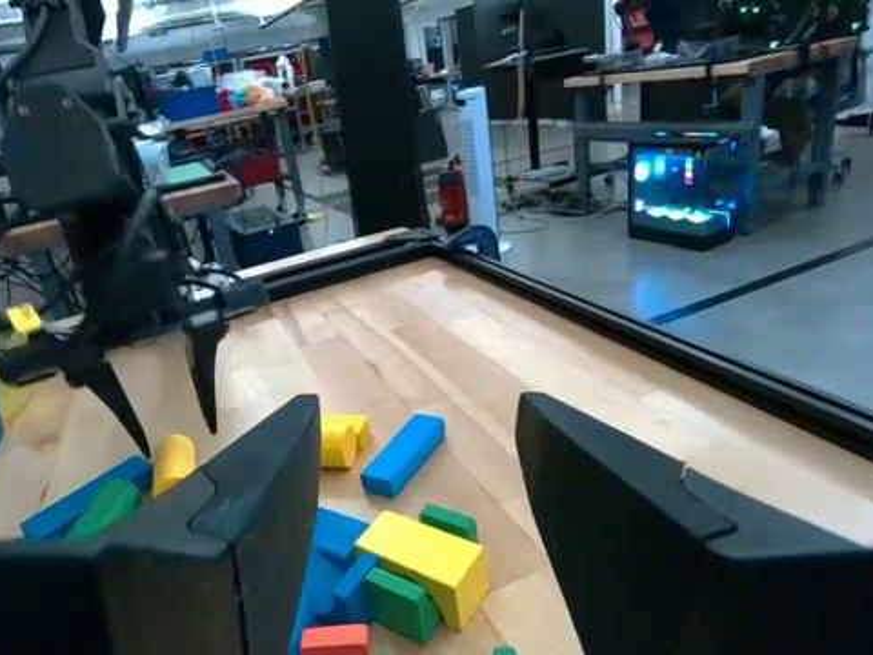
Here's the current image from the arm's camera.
### Would it be a mistake to describe the green block at [446, 519] as being to the left of the long blue block at [46, 526] in this photo?
yes

### After rotating the image 180 degrees, is the long blue block at [46, 526] on the left or right of the green block at [446, 519]?
right

